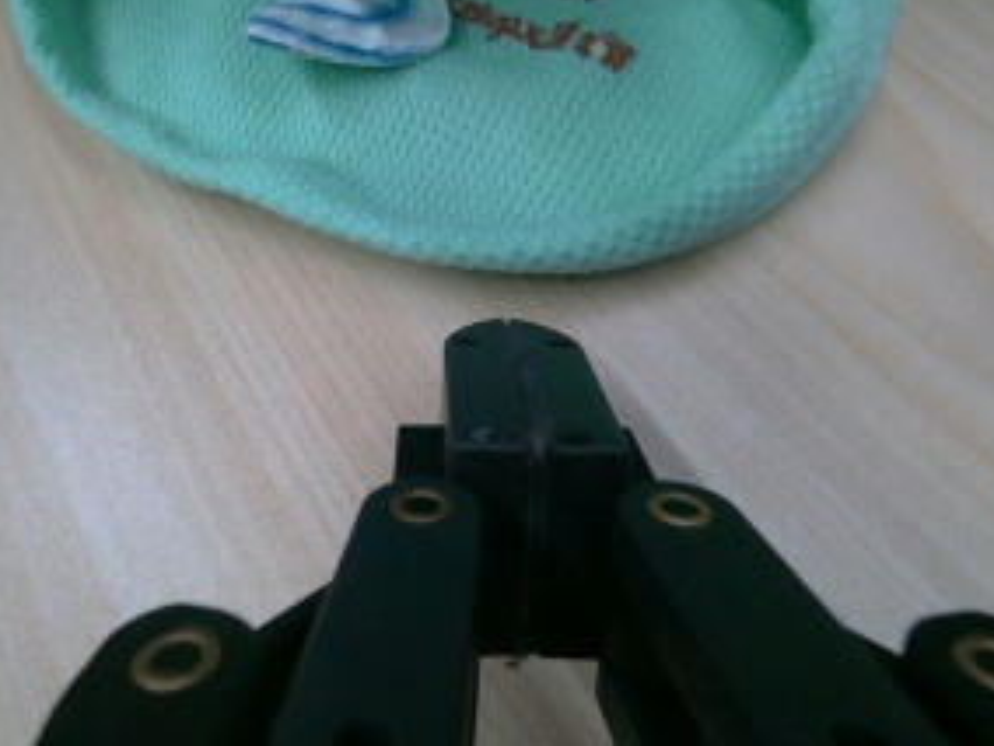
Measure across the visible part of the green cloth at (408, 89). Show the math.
Physical span ≈ 14.5 cm
Opposite edges: (50, 89), (869, 89)
Apparent span = 869 - 50 = 819 px
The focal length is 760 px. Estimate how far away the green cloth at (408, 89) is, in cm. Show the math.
Distance = focal length · physical span / apparent span = 760 · 14.5 / 819 = 13.5 cm
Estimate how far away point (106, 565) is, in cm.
11.2
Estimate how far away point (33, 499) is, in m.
0.118
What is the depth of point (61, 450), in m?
0.120
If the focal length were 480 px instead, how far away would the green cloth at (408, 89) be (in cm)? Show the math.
Distance = focal length · physical span / apparent span = 480 · 14.5 / 819 = 8.5 cm
